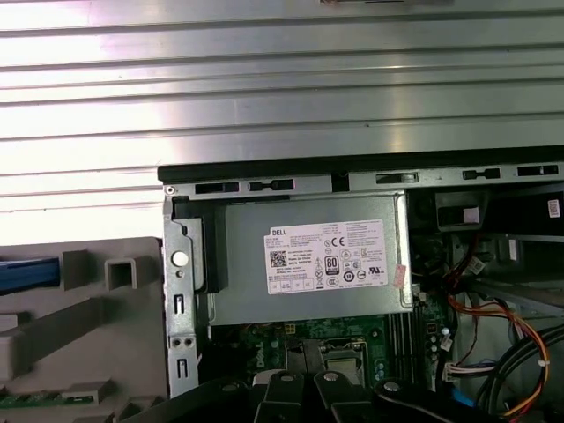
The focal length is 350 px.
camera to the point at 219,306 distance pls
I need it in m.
0.220

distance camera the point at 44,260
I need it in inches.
12.6

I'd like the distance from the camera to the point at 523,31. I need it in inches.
15.6

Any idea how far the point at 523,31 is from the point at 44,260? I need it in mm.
564

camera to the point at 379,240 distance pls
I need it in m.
0.224

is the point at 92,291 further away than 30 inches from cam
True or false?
false

